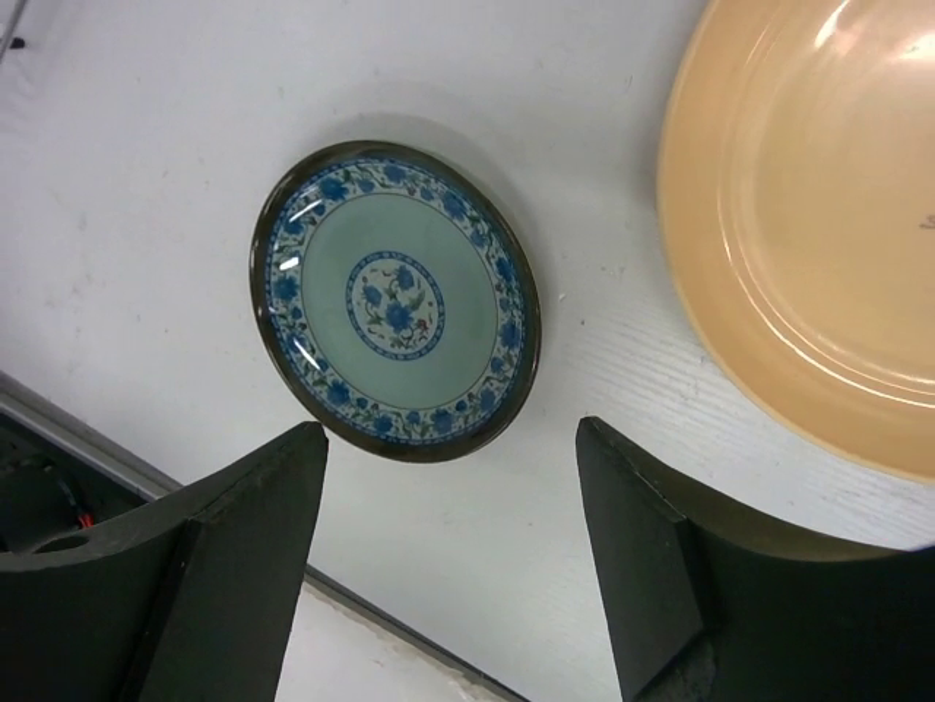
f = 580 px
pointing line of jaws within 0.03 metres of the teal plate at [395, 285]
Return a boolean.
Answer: false
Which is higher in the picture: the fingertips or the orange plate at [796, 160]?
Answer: the orange plate at [796, 160]
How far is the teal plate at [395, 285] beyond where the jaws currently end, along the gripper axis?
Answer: approx. 11.6 centimetres
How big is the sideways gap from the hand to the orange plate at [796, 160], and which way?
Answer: right: 11.0 centimetres
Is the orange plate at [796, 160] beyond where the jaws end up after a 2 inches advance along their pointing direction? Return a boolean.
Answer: true
